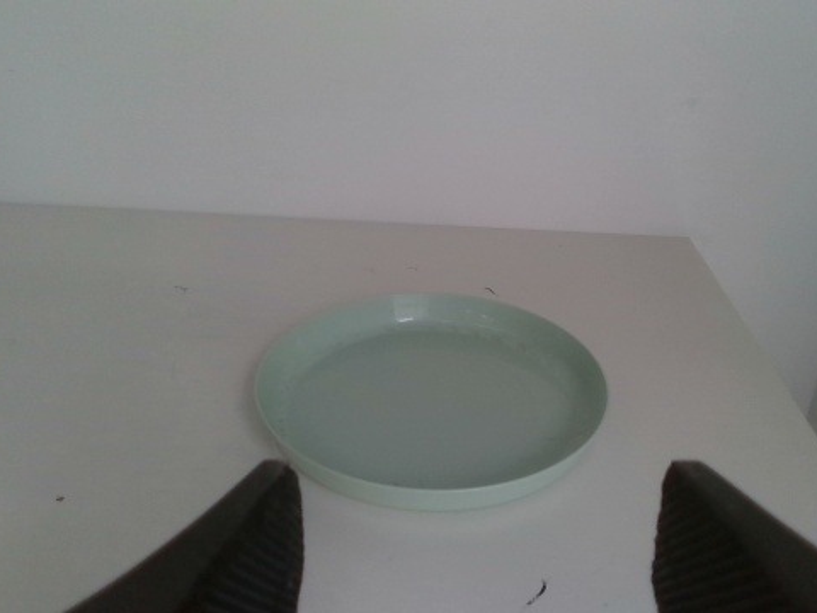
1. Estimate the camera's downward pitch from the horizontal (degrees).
28 deg
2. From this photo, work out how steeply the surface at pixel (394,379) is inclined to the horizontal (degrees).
1 deg
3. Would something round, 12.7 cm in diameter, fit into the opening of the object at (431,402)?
yes
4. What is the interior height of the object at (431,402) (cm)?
1.7 cm
